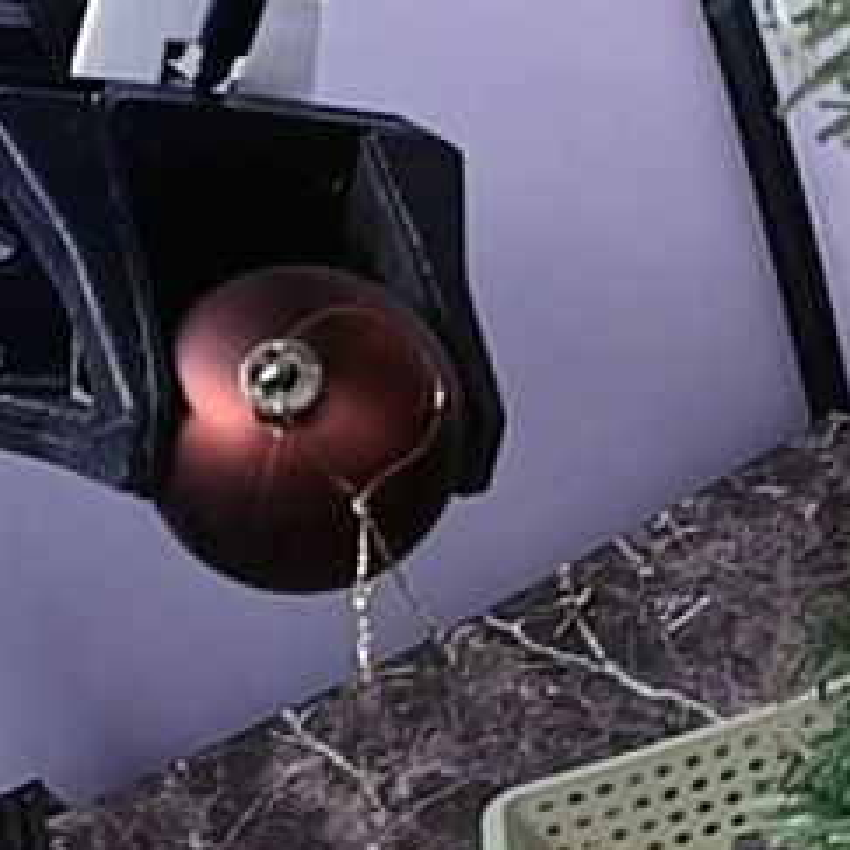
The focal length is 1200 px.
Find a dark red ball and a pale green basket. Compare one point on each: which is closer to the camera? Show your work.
Dark red ball: at (320, 386), depth ≈ 15.6 cm
Pale green basket: at (659, 806), depth ≈ 53.6 cm
Compare the depths: 15.6 < 53.6
Closer: dark red ball
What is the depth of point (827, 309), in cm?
96.0
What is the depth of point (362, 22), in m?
0.821
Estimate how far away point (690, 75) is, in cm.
91.8
